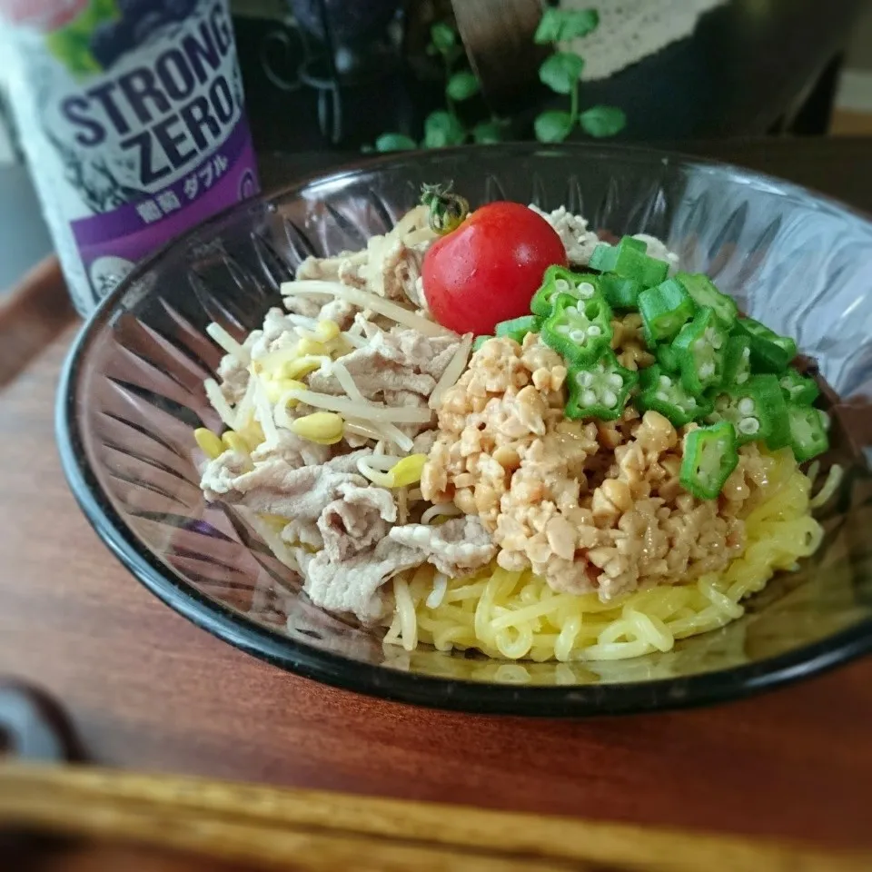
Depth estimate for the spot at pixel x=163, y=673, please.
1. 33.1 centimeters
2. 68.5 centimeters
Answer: 1
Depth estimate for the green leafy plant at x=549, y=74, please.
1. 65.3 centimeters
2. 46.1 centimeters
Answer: 2
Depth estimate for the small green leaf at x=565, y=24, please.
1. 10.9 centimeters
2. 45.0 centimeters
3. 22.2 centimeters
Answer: 2
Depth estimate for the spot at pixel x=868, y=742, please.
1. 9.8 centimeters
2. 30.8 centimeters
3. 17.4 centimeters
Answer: 2
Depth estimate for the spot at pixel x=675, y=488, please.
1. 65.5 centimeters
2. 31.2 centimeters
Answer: 2
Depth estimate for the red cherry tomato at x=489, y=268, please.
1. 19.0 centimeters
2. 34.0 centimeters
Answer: 2
